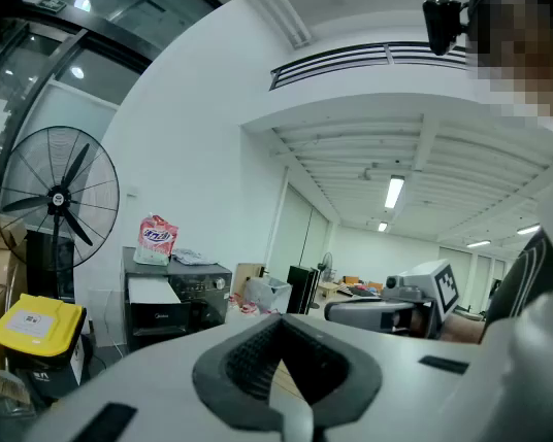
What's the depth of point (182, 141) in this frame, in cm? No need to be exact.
Looks like 125 centimeters.
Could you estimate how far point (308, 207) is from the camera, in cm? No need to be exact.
Approximately 380 centimeters.
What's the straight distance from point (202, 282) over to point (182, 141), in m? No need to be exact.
Estimated: 1.27 meters.
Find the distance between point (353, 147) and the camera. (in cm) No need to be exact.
Roughly 199 centimeters from the viewpoint.
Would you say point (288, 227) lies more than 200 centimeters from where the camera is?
Yes.
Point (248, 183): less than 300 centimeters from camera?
Yes.
